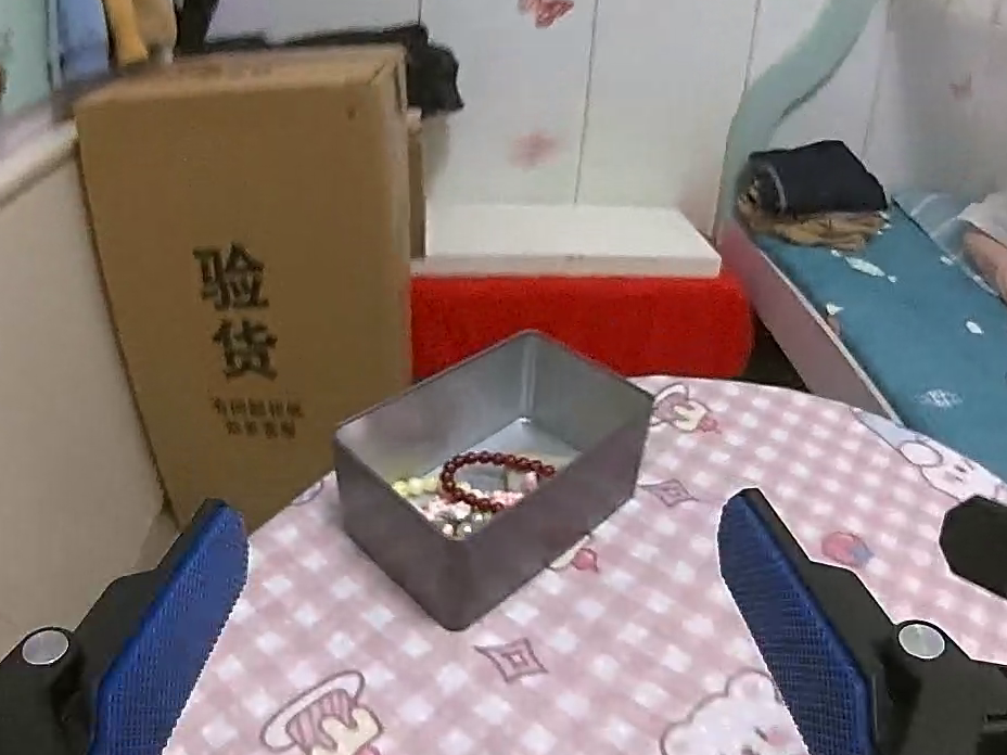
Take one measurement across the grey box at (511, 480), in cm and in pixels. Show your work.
Actual span ≈ 11.3 cm
Endpoints: (432, 378), (565, 549)
Apparent span = √((565 - 432)² + (549 - 378)²) = 217 px
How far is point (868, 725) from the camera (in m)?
0.058
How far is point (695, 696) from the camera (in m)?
0.260
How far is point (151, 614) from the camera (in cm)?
7.8
